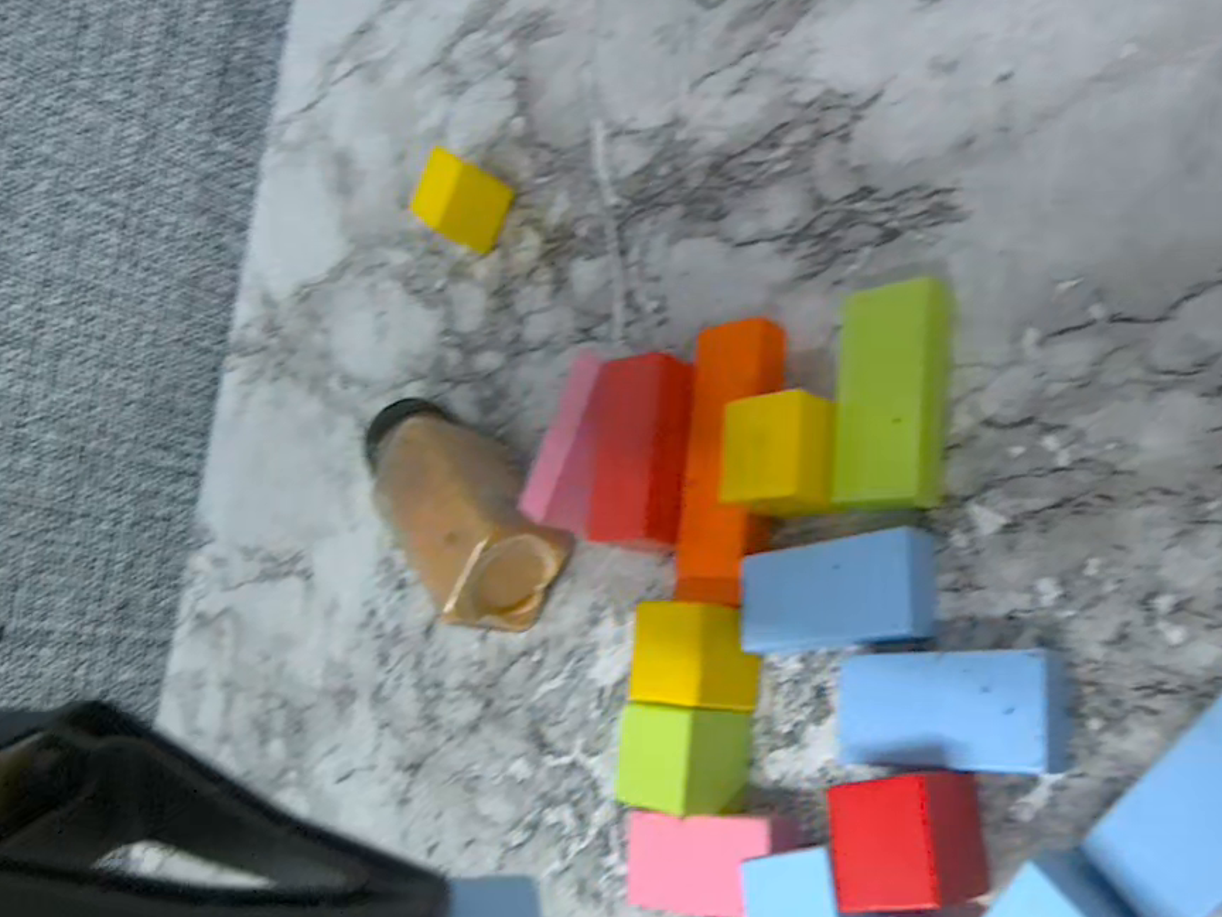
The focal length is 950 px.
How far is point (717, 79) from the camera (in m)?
0.37
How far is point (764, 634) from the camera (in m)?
0.29
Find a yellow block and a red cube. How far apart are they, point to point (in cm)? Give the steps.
Yellow block: at (782, 423), depth ≈ 28.2 cm
Red cube: at (905, 825), depth ≈ 23.9 cm
Offset in the image plane ≈ 10.5 cm
Depth offset = 28.2 − 23.9 = 4.3 cm
Straight-line distance = √(offset in the image plane² + depth offset²) = √(10.5² + 4.3²) = 11.3 cm
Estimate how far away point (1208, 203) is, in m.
0.24
